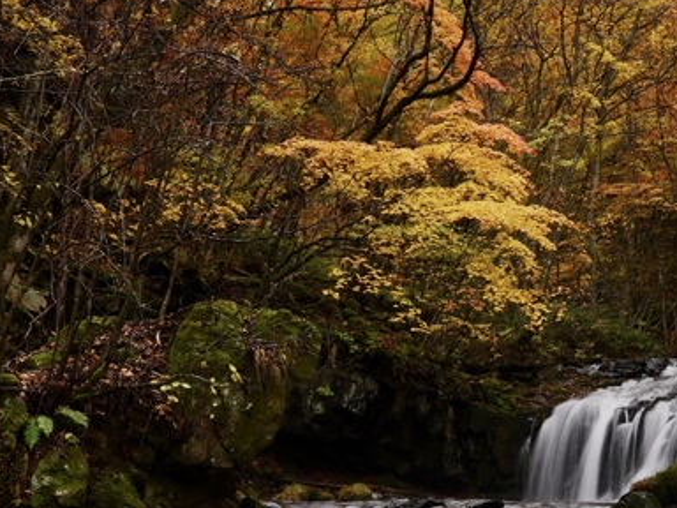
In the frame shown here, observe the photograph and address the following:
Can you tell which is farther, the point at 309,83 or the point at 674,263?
the point at 674,263

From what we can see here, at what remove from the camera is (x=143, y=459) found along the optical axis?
29.5 ft

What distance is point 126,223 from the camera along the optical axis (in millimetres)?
10410

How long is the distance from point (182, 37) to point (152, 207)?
6.99 feet

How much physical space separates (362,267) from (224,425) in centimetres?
579

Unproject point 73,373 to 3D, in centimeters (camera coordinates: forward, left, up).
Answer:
(872, 216, -102)

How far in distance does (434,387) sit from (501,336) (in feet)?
4.90

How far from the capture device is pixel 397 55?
55.3 feet

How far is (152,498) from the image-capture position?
8.89 metres

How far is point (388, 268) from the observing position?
14.7 metres

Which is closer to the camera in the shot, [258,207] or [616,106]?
[258,207]

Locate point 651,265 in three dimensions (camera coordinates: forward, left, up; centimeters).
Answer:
(2406, -795, -26)

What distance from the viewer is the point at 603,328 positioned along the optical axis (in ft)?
67.7

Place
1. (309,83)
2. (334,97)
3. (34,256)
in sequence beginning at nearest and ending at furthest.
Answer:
(34,256) → (309,83) → (334,97)

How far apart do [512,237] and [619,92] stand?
839 centimetres

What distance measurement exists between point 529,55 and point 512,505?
11.7 metres

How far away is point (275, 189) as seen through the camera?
1366 centimetres

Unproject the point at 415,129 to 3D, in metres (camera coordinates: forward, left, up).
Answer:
(17.65, -1.42, 2.18)

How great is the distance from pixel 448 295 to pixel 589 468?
363cm

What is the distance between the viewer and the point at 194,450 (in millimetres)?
9070

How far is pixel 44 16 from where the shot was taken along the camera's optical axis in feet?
33.7

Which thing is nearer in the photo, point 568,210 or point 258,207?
point 258,207

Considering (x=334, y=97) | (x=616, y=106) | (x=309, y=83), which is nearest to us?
(x=309, y=83)
